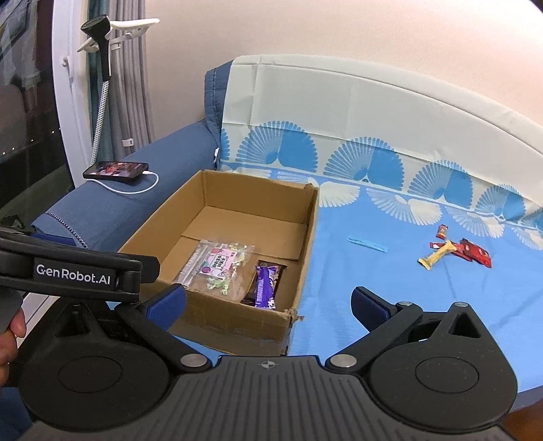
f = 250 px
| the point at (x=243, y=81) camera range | 75.7 centimeters |
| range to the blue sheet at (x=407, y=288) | 47.7 centimeters |
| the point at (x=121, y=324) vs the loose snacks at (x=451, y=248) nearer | The point at (x=121, y=324) |
